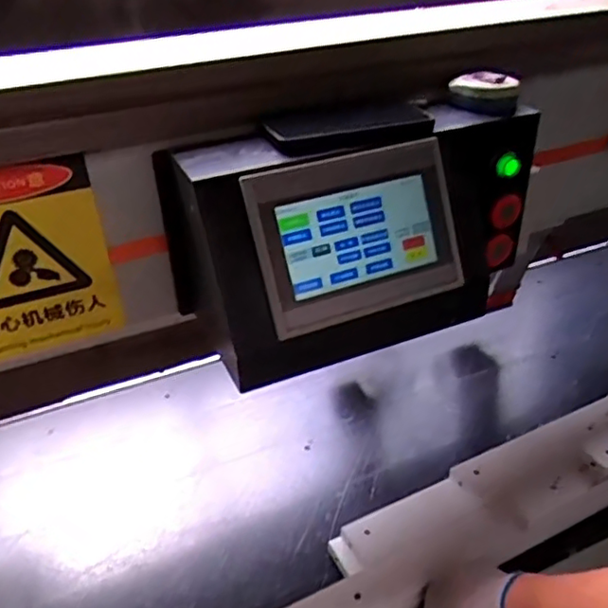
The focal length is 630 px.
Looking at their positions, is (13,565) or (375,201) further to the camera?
(13,565)

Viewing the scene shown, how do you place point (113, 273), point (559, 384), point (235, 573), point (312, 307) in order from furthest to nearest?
point (559, 384)
point (235, 573)
point (113, 273)
point (312, 307)

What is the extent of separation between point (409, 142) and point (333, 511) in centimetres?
48.3

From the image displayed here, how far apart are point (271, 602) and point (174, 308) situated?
14.21 inches

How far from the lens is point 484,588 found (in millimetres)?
673

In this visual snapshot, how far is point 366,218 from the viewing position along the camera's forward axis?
61.7 cm

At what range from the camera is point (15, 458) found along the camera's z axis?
935mm

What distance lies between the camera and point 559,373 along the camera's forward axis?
1.194 m

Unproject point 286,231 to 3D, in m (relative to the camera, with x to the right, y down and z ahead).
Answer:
(-0.016, -0.067, 0.578)

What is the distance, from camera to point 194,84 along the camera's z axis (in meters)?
0.644

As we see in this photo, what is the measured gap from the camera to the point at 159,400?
101.9 centimetres

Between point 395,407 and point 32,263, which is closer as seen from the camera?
point 32,263

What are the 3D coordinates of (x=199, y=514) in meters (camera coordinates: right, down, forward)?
(-0.137, 0.275, 0.823)

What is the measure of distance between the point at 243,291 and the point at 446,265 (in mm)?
216

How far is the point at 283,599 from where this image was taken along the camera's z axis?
74.2 centimetres

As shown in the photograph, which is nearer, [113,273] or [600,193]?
[113,273]

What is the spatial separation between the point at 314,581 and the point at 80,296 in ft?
1.430

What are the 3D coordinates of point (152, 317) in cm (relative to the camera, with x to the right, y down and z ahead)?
(-16.8, 1.5, 70.2)

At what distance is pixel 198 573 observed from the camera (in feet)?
2.492

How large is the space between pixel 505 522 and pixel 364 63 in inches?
23.24

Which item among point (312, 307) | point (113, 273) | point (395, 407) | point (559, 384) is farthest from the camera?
point (559, 384)

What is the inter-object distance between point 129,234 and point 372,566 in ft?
1.520

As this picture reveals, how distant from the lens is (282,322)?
58.0cm
